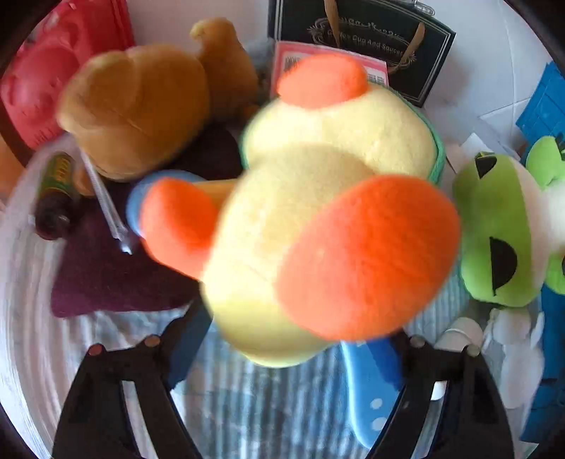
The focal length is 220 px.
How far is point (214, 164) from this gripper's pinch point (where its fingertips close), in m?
0.12

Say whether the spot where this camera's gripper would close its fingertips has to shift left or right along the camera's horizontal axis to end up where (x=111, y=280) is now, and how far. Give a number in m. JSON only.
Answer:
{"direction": "left", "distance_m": 0.130}

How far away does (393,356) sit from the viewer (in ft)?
0.25

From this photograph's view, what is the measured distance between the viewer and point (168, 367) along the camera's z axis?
0.06 meters

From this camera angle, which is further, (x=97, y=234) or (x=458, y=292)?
(x=458, y=292)

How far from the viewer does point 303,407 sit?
0.12 metres

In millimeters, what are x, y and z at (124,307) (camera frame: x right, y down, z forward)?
(-116, 50, 122)

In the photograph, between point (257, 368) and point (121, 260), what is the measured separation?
0.419 feet

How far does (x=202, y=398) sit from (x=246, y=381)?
35 millimetres

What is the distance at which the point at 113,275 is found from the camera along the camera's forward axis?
0.417 ft

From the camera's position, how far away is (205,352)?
129 mm

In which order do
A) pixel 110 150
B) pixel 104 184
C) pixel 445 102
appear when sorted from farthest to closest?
pixel 445 102 → pixel 104 184 → pixel 110 150

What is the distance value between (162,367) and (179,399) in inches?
3.32

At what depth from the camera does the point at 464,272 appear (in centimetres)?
15.0

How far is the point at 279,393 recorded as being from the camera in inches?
4.77

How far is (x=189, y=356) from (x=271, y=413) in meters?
0.08

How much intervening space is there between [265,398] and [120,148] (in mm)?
189

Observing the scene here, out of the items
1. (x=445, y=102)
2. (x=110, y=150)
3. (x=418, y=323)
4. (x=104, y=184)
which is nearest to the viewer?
(x=110, y=150)

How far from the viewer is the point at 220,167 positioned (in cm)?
17.6

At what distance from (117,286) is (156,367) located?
10.0 cm

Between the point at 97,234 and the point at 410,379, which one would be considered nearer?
the point at 410,379

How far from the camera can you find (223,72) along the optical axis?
141 millimetres

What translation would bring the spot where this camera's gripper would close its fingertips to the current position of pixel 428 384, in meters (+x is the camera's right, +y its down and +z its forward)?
(0.057, 0.022, -0.075)

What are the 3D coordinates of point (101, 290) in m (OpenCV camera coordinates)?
(-0.140, 0.039, 0.121)

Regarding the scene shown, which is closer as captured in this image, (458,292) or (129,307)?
(129,307)

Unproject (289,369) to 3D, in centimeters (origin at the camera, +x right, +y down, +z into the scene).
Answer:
(0.5, 8.9, 12.9)

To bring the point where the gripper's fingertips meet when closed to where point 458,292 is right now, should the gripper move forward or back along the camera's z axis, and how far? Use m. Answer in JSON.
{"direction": "forward", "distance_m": 0.029}
